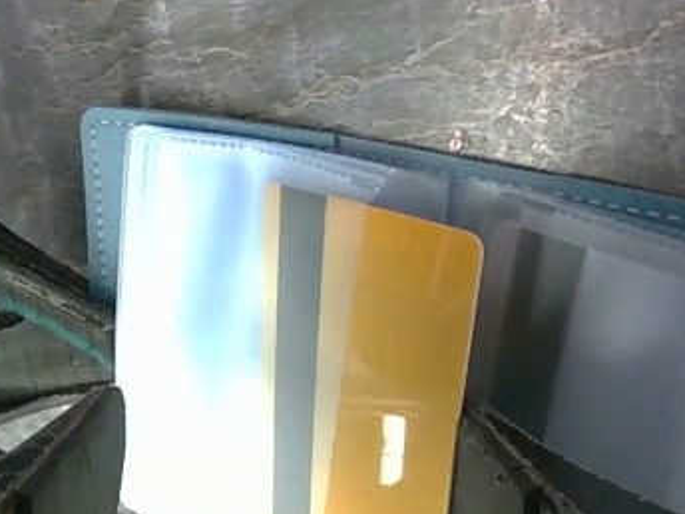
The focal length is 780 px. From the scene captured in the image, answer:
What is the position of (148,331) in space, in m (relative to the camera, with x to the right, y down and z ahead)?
(-0.044, 0.017, 0.172)

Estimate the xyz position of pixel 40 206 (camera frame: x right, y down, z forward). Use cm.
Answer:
(-8.2, -1.4, 20.8)

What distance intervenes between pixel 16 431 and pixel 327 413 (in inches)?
5.33

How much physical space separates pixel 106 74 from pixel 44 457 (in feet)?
0.356

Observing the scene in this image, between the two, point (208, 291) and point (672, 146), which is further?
point (208, 291)

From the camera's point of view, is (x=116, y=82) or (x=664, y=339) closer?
(x=664, y=339)

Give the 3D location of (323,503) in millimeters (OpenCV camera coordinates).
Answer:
(-4, 50, 156)

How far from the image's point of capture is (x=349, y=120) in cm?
15.6

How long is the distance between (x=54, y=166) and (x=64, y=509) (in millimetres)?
119

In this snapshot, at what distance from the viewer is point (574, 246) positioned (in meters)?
0.128

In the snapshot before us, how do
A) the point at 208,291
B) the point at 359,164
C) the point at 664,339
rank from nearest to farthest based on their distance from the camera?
the point at 664,339 < the point at 359,164 < the point at 208,291

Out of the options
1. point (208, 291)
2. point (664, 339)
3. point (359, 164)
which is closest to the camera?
point (664, 339)

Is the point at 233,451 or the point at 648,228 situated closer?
the point at 648,228

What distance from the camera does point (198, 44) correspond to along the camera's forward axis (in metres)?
0.170

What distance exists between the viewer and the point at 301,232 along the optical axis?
151 mm

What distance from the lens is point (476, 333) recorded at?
0.139 meters

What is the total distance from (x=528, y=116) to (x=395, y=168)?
2.4 centimetres

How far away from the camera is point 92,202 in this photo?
0.174 meters

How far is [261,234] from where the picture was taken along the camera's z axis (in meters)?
0.158

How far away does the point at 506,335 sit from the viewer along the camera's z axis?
136 mm

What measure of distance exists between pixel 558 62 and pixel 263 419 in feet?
0.295

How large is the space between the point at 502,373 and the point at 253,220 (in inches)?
2.27

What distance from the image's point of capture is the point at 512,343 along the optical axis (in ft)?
0.445
